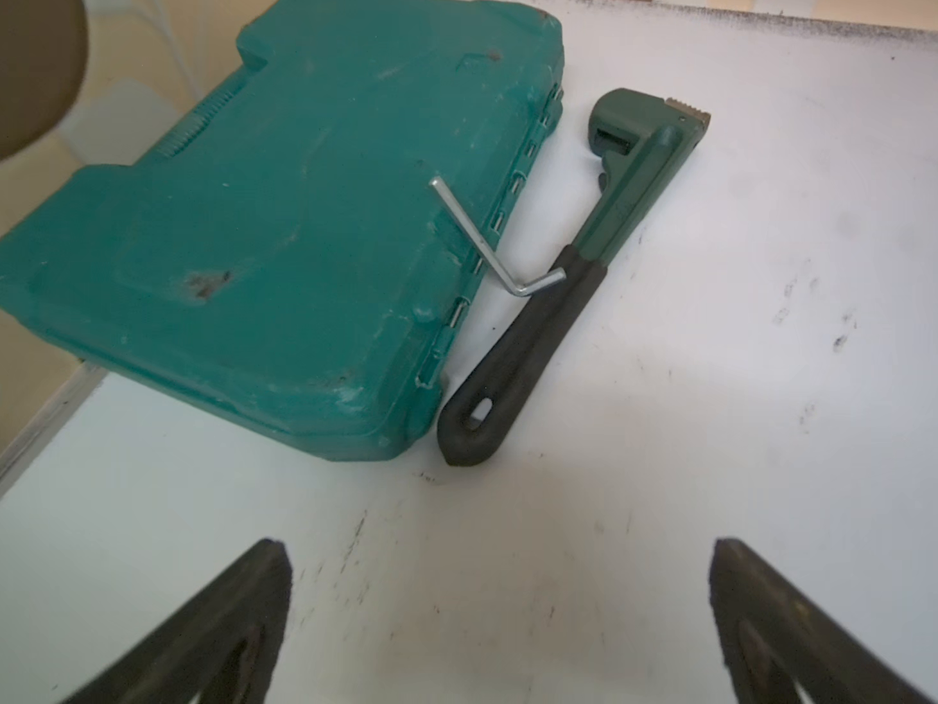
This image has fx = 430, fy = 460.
How far does the TCP still need to travel forward to reach the level of the Allen key at pixel x=478, y=240, in cm? Leave out the unit.

10.5

What's the depth of the pipe wrench at pixel x=618, y=201 in this frame, in cm? Leave out the unit.

21.8

Left or right of the gripper: the dark green tool case at pixel x=284, y=234?

left

Left or right: which way must the jaws travel to line up with the pipe wrench at pixel x=618, y=201?

right

What's the planar correction from the current tool axis to the Allen key at pixel x=478, y=240, in cm?

0.8 to the left, then 3.5 up

